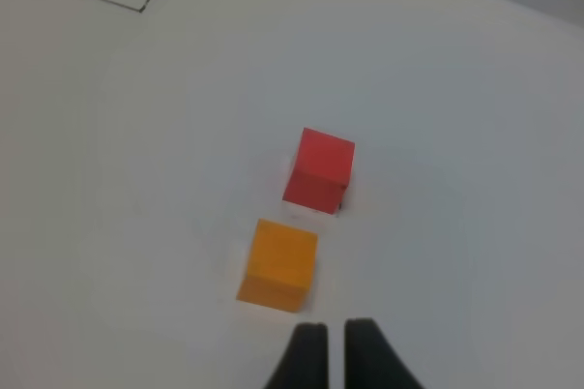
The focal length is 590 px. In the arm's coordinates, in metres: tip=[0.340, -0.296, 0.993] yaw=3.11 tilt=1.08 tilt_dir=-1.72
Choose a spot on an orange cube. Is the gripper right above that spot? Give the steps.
Orange cube: at (279, 263)
Going straight down, the gripper lands: below the image
Gap right in the image ~ 0.028 m
Gap up in the image ~ 0.140 m
Image right, in the arm's axes = (cos(yaw), sin(yaw)) = (cos(3.11), sin(3.11)) = (-1.000, 0.032)
Image up, in the arm's axes = (-sin(yaw), cos(yaw)) = (-0.032, -1.000)
Move = gap right * image right + gap up * image up = 0.028 * (-1.000, 0.032) + 0.140 * (-0.032, -1.000) = (-0.032, -0.139) m
Target = tip + move = (0.340, -0.296) + (-0.032, -0.139) = (0.308, -0.435) m
Length of the move = sqrt((-0.032)**2 + (-0.139)**2) = 0.143 m
Lined up (within 0.02 m)? 0.143 >= 0.02, so no
